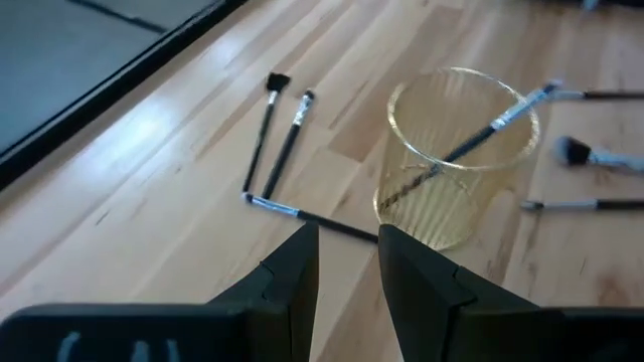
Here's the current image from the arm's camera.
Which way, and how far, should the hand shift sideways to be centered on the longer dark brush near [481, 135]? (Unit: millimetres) 78 millimetres to the right
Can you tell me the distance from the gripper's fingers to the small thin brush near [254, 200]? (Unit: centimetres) 16.9 centimetres
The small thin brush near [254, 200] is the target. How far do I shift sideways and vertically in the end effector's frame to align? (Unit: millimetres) 68 millimetres to the left, then 48 millimetres down
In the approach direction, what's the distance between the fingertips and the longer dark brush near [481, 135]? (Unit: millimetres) 85 millimetres
